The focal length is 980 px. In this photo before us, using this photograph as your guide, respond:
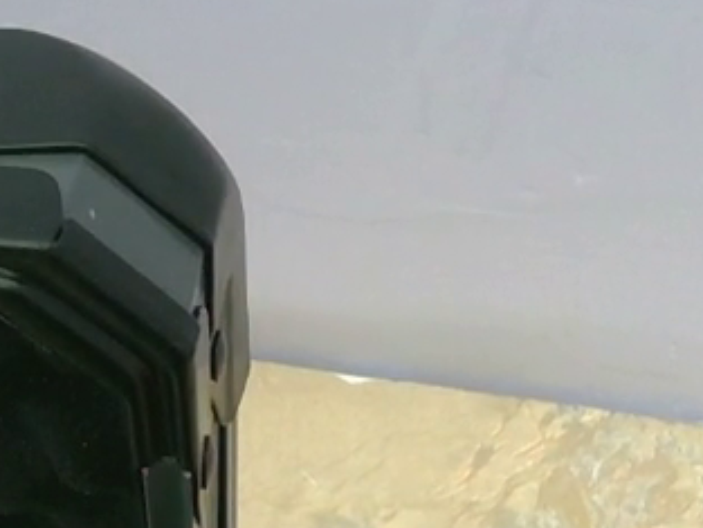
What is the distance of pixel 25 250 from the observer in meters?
0.092

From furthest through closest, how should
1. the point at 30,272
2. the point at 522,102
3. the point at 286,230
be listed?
the point at 286,230
the point at 522,102
the point at 30,272

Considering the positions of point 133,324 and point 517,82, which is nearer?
point 133,324

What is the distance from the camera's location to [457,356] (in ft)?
1.253

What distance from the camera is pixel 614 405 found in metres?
0.389

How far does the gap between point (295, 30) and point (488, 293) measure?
12.1 cm

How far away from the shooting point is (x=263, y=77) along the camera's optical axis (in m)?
0.305

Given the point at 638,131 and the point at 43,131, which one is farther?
the point at 638,131

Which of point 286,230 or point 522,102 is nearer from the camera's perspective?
point 522,102

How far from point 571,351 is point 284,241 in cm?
11.4

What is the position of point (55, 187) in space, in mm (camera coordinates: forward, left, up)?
(99, 31, 8)

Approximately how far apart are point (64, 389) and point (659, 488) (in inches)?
11.39

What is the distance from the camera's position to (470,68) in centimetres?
29.6

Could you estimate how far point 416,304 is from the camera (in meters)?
0.366

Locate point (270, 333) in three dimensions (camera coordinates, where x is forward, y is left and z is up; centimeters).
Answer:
(38.6, 3.3, -2.8)

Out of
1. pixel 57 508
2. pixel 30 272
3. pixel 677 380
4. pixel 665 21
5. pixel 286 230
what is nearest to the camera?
pixel 30 272

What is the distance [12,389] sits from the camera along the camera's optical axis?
127 millimetres

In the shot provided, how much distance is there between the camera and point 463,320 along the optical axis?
37.0cm

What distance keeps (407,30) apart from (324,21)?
2.4 centimetres

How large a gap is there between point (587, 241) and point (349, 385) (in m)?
0.108

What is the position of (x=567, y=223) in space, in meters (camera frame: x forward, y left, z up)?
(0.333, -0.068, 0.012)

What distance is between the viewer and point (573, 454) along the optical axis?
1.226 feet

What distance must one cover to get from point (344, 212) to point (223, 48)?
0.238 feet
